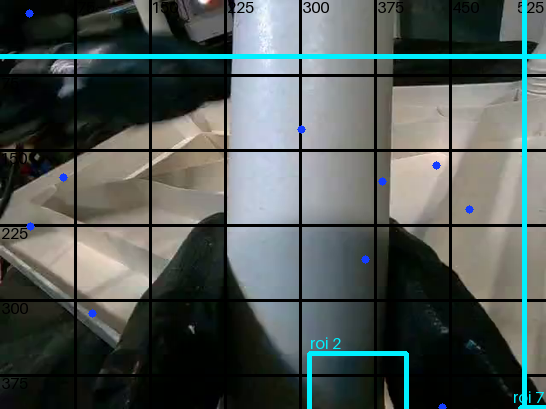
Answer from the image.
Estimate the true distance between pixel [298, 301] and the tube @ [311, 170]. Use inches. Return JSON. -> {"estimate_in": 1}
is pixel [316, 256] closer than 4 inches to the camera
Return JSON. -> {"estimate": true}
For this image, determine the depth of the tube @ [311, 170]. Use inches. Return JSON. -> {"estimate_in": 3}
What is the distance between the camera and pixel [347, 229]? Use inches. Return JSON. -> {"estimate_in": 3}
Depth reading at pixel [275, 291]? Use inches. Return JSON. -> {"estimate_in": 3}
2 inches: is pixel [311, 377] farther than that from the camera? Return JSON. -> {"estimate": true}
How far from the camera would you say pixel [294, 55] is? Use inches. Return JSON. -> {"estimate_in": 3}
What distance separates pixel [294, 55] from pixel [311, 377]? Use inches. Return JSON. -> {"estimate_in": 3}
